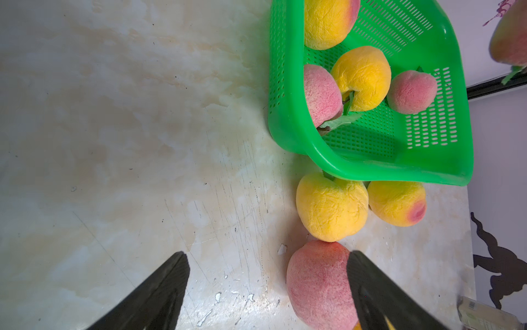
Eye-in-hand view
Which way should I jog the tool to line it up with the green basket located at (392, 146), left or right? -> right
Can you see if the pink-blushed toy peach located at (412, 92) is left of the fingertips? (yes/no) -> no
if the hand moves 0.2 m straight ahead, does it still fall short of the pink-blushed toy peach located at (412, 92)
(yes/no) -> yes
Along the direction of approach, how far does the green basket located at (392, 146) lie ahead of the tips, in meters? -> 0.267
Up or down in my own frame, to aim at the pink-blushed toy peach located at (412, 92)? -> up
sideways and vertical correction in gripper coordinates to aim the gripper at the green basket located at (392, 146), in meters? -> 0.247 right / 0.053 down
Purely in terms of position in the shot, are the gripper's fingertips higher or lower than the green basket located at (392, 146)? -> lower
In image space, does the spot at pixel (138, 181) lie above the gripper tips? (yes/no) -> yes
